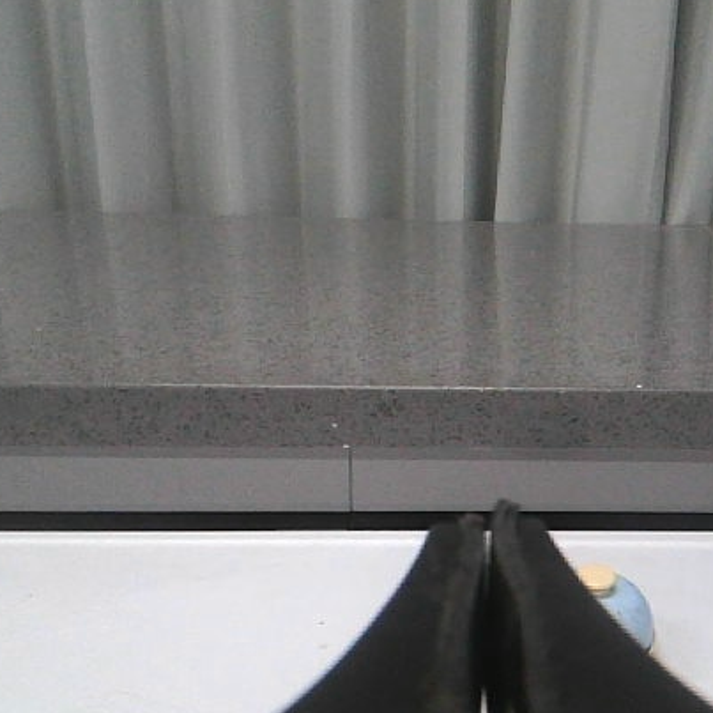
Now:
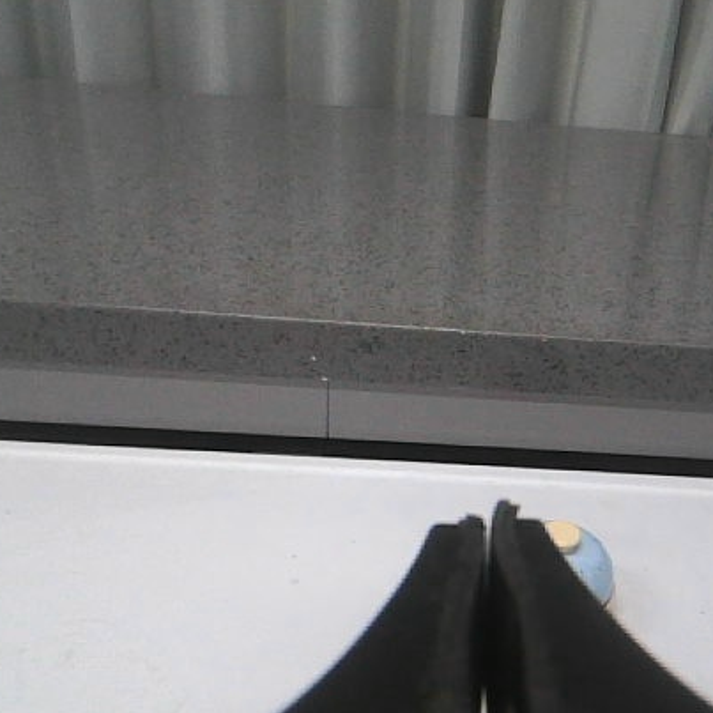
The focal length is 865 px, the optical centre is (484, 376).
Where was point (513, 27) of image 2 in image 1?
[513, 135]
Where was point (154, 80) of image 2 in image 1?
[175, 207]
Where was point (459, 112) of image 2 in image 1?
[465, 218]
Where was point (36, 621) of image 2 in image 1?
[58, 696]
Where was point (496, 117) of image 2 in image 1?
[501, 220]
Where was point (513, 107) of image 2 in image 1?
[517, 211]
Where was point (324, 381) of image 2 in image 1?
[346, 448]
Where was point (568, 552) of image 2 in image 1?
[602, 594]
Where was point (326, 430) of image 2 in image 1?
[350, 503]
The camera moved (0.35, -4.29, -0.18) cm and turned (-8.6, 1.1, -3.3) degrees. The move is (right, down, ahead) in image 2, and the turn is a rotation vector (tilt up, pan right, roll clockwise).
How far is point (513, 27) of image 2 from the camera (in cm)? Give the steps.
In image 1: (513, 135)
Lens distortion: small
With the camera's turn undone = (513, 135) rotated by (8.6, -1.1, 3.3) degrees = (516, -10)
Disparity in y = -10 − 27 = -37 px
Pixels from centre = -10 − 376 = -386 px
Depth = (focal length × move down − pixels from centre × move ahead) / disparity = (865 × (-4.29) − (-386) × (-0.18)) / (-37) = (-3710.85 − 69.48) / (-37) = -3780.33 / (-37) = 102.2 cm
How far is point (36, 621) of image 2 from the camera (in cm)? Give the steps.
In image 1: (58, 696)
Lens distortion: small
With the camera's turn undone = (58, 696) rotated by (8.6, -1.1, 3.3) degrees = (41, 533)
Disparity in y = 533 − 621 = -88 px
Pixels from centre = 533 − 376 = 157 px
Depth = (focal length × move down − pixels from centre × move ahead) / disparity = (865 × (-4.29) − 157 × (-0.18)) / (-88) = (-3710.85 − (-28.26)) / (-88) = -3682.59 / (-88) = 41.8 cm
